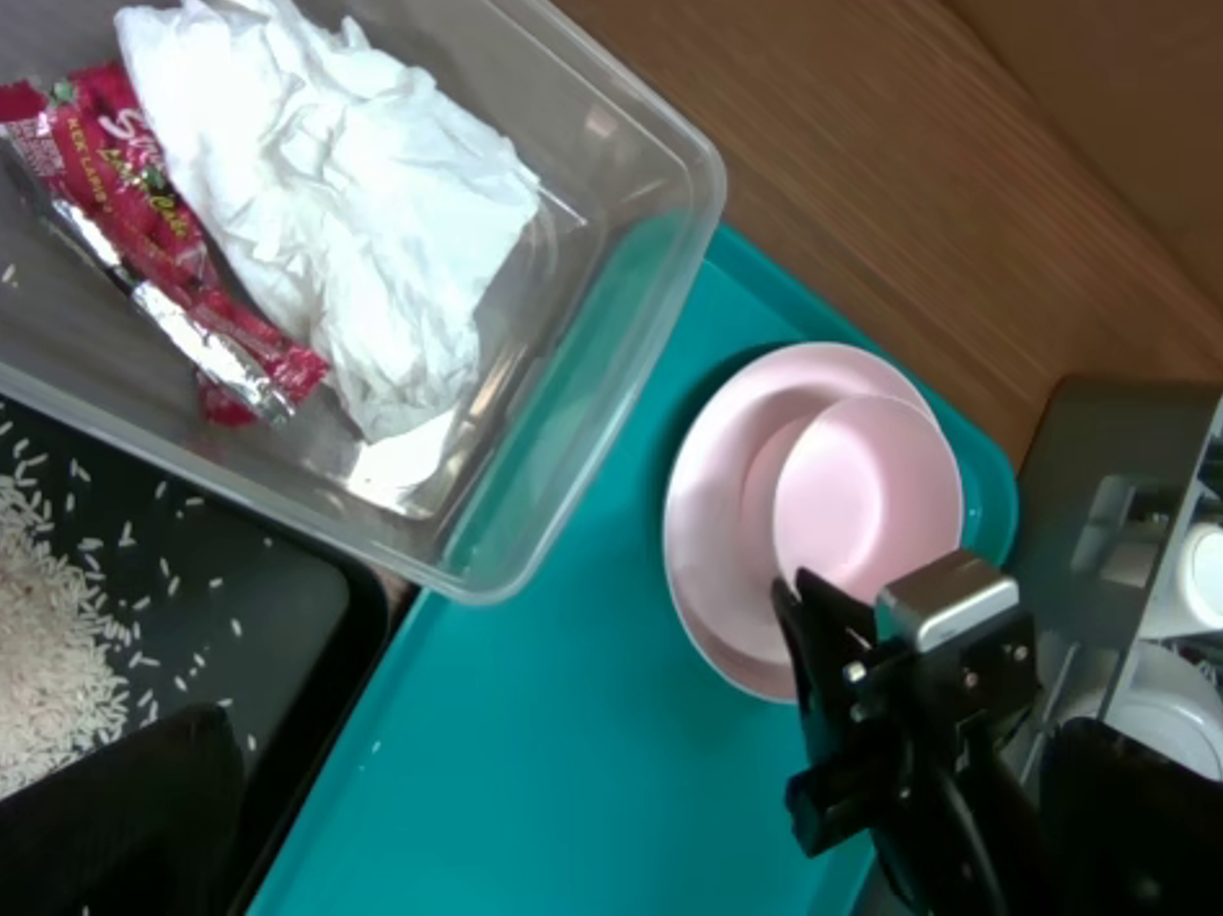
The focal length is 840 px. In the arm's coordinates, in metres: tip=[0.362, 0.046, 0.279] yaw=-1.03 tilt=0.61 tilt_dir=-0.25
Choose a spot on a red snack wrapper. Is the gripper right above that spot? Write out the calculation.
Red snack wrapper: pixel (68, 122)
Going straight down, the gripper lands at: (355, 523)
Error right in the image ≈ -0.088 m
Error up in the image ≈ 0.132 m
Image right, in the arm's axes = (cos(yaw), sin(yaw)) = (cos(-1.03), sin(-1.03)) = (0.515, -0.857)
Image up, in the arm's axes = (-sin(yaw), cos(yaw)) = (0.857, 0.515)
Move = error right · image right + error up · image up = -0.088 · (0.515, -0.857) + 0.132 · (0.857, 0.515) = (0.068, 0.143) m
Target = tip + move = (0.362, 0.046) + (0.068, 0.143) = (0.430, 0.189) m
Distance to move = √(0.068² + 0.143²) = 0.158 m
Lined up (within 0.02 m)? 0.158 ≥ 0.02, so no
